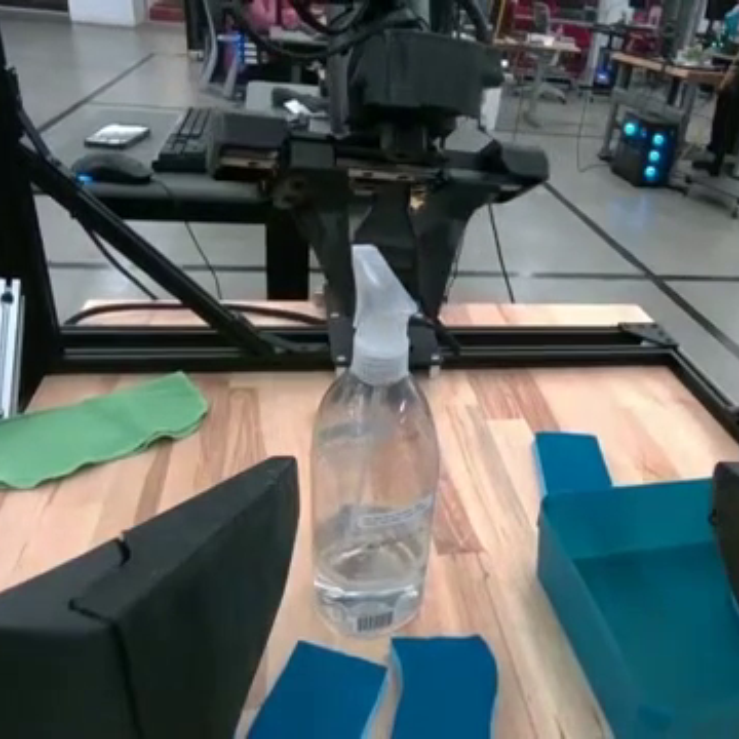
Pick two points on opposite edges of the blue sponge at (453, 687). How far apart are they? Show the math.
True size ≈ 6.1 cm
Edge pixels: (401, 687), (495, 687)
Apparent size = 495 − 401 = 94 px
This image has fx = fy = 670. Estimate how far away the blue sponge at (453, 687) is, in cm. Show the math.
Distance from the camera = focal length × true size ÷ apparent size = 670 × 6.1 ÷ 94 = 43.5 cm
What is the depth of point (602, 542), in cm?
55.0
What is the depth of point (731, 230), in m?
4.407
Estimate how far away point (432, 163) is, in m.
0.364
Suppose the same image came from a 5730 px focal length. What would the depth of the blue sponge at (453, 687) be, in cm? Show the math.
Distance from the camera = focal length × true size ÷ apparent size = 5730 × 6.1 ÷ 94 = 371.8 cm
